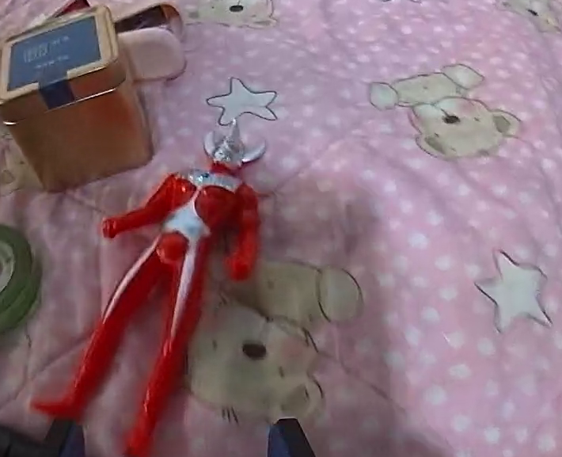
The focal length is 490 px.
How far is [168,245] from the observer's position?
147 millimetres

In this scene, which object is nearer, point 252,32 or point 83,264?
point 83,264

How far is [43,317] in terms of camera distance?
0.477 ft

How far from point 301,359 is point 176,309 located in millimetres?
40

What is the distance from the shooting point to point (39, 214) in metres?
0.170

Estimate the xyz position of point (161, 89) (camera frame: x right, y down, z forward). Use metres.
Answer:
(-0.051, -0.063, 0.207)

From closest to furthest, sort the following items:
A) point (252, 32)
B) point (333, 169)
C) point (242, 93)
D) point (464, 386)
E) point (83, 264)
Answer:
point (464, 386) → point (83, 264) → point (333, 169) → point (242, 93) → point (252, 32)

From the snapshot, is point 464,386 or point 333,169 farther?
point 333,169

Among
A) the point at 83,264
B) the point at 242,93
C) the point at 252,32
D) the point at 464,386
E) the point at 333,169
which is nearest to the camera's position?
the point at 464,386

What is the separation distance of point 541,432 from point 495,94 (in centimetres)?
14.4

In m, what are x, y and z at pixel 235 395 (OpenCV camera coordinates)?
(-0.012, 0.047, 0.133)

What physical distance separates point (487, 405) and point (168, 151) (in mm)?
144

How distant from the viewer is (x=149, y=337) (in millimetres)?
142

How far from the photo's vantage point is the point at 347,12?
240 millimetres

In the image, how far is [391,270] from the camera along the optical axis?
15.5cm

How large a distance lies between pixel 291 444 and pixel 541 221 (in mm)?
127

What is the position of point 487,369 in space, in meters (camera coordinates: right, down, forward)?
(0.065, 0.040, 0.136)

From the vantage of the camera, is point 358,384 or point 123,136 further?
point 123,136

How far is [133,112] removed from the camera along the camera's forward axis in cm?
16.6

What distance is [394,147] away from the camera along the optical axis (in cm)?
18.4

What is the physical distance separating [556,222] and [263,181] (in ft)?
0.372

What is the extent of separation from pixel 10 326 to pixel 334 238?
0.112 metres

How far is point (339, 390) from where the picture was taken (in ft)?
0.440
